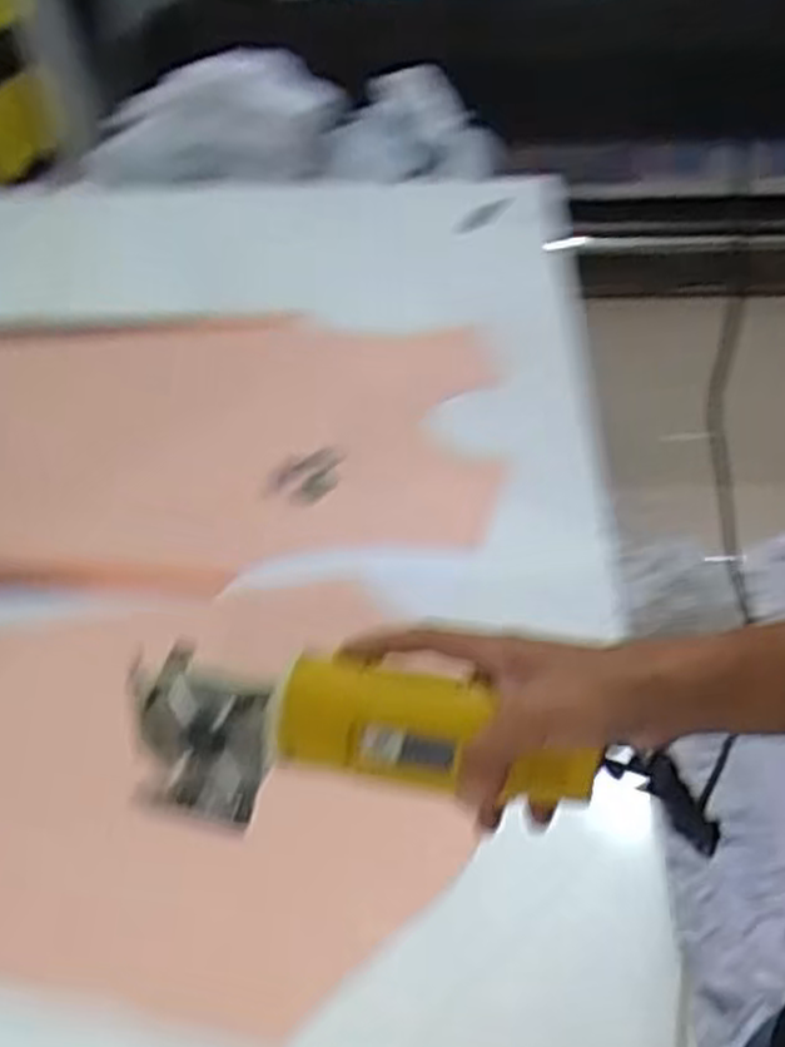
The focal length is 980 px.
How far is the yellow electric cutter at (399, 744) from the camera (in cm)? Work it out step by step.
Opposite edges: (136, 732), (603, 762)
True size across the view ~ 24.8 cm
Size in the image = sqrt((603 - 136)**2 + (762 - 732)**2) = 468 px
Distance from the camera = focal length * true size / size in the image = 980 * 24.8 / 468 = 51.9 cm
